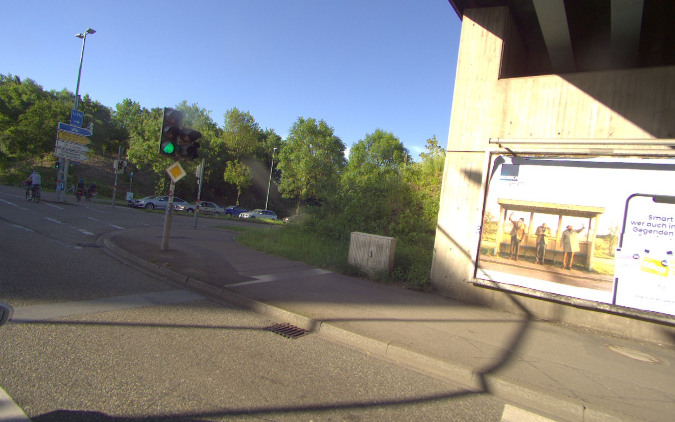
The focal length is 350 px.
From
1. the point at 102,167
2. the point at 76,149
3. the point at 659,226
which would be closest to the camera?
the point at 659,226

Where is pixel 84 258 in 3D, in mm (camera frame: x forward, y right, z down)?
(7257, -5331, 760)

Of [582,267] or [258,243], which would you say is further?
[258,243]

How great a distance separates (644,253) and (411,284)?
4159 millimetres

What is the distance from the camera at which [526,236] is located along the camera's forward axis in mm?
6732

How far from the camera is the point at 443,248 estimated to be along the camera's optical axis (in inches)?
300

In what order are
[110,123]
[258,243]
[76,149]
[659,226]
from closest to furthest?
[659,226]
[258,243]
[76,149]
[110,123]

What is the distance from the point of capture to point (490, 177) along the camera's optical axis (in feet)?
23.2

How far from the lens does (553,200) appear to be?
6560 millimetres

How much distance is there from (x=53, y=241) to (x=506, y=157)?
10.9 m

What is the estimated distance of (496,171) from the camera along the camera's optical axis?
23.3ft

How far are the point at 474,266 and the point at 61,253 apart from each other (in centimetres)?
877

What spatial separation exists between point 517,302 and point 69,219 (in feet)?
52.7

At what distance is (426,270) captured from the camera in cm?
833

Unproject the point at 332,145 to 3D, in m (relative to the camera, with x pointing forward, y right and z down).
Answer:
(23.90, -0.48, -4.96)

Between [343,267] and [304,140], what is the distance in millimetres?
17437

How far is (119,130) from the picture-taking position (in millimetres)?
59202

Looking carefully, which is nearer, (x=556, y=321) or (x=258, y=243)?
(x=556, y=321)

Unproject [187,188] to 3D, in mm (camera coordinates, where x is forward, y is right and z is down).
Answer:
(48143, -21017, -4261)

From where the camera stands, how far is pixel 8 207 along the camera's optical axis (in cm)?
1482

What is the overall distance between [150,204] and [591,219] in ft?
106

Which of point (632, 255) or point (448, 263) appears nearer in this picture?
point (632, 255)

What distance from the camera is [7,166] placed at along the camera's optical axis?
131 ft
